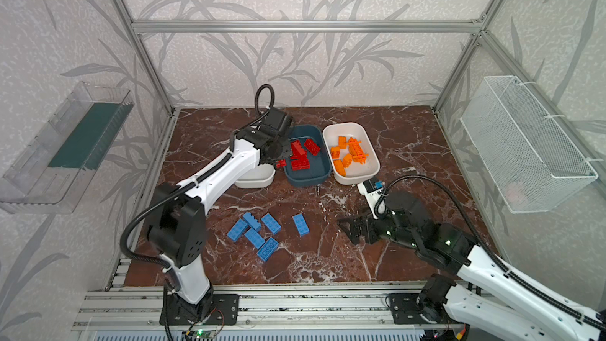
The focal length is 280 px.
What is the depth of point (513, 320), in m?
0.536
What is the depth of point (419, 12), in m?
0.954
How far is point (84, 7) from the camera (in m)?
0.778
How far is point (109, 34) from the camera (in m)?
0.879
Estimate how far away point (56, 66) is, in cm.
68.4
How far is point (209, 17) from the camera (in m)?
0.954
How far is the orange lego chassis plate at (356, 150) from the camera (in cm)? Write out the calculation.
Actual size: about 11.2 cm
Endpoints: (349, 137), (363, 163)
Apparent size = sqrt((363 - 349)^2 + (163 - 137)^2) = 30 px
Distance = focal length * actual size / apparent size = 280 * 11.2 / 30 = 104.5 cm
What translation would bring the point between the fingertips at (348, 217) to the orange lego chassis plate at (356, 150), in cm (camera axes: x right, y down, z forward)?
8.4, -16.0, 27.9
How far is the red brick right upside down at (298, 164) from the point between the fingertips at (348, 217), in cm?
31.4
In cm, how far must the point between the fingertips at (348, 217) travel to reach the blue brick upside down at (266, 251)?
27.1
